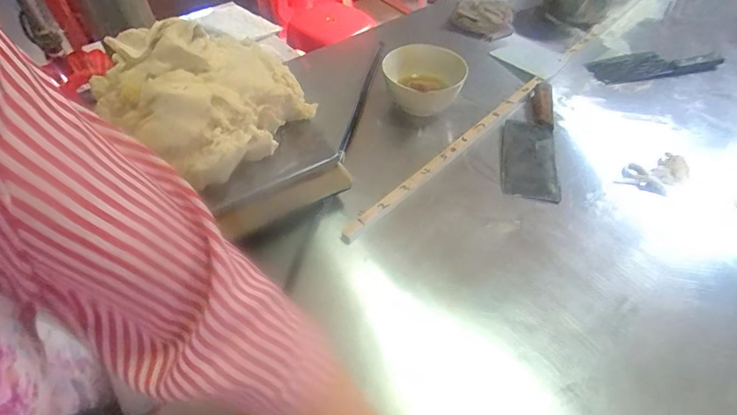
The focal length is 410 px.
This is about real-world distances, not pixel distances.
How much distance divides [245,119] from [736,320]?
63.5 cm

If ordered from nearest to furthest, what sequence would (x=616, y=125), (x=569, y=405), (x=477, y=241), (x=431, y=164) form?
(x=569, y=405)
(x=477, y=241)
(x=431, y=164)
(x=616, y=125)

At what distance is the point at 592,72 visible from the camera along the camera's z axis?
33.92 inches

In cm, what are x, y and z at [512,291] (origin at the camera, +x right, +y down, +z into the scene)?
(18.7, 10.9, 53.2)

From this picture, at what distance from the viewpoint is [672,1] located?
44.16 inches

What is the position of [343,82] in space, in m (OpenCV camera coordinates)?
(-0.059, -0.303, 0.992)

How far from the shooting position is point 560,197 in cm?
63.1

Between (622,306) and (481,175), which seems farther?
(481,175)

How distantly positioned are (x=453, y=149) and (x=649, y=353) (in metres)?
0.38

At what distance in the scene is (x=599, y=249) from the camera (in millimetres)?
564

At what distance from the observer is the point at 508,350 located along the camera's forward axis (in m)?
0.49

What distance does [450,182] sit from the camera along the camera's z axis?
65.2cm

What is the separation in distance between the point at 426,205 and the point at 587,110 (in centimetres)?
45.9

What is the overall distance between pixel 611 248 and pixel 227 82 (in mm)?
547

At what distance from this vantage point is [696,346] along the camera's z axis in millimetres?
482

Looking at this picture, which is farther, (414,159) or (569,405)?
(414,159)

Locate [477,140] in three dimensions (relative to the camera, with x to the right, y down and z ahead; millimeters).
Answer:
(190, -116, 714)

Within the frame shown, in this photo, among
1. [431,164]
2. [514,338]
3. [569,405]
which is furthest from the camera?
[431,164]

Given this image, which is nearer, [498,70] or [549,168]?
[549,168]

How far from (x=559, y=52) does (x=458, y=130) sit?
1.274ft

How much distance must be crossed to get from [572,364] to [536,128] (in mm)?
421

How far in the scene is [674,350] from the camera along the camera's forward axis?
0.48 meters

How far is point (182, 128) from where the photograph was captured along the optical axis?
0.43 m
